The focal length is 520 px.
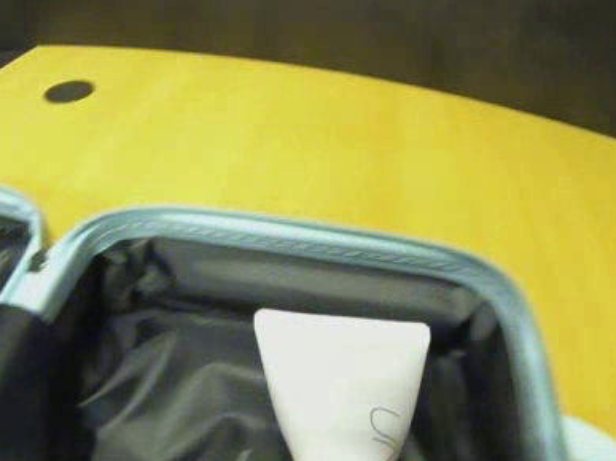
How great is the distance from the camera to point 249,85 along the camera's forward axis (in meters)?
0.533

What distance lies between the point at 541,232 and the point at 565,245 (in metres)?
0.024

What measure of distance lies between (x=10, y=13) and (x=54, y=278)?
0.579 meters

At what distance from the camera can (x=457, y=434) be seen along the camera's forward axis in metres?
0.223

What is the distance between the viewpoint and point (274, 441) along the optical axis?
226 mm

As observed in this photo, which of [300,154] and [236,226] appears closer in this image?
[236,226]

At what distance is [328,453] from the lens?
130 millimetres

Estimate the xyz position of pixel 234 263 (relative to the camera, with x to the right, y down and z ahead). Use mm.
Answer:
(-37, 18, 251)

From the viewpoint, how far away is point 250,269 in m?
0.252

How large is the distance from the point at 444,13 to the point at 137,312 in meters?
0.474

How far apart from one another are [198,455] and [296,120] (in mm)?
365

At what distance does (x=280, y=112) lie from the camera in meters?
0.495

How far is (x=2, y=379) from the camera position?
0.172 m

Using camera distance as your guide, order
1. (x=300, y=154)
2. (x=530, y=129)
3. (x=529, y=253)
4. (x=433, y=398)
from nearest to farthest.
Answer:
1. (x=433, y=398)
2. (x=529, y=253)
3. (x=300, y=154)
4. (x=530, y=129)

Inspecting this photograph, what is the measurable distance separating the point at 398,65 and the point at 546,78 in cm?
18.1

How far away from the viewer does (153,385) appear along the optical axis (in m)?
0.240

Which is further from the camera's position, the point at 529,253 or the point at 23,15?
the point at 23,15

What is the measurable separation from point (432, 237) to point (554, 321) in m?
0.115

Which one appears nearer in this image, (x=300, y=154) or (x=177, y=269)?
(x=177, y=269)

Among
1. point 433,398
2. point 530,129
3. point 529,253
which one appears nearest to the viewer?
point 433,398

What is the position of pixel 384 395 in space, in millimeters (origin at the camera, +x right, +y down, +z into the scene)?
(23, 57, 147)

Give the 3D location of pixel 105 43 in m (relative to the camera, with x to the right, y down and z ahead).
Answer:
(-0.264, -0.277, 0.585)

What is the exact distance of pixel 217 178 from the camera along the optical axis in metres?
0.399
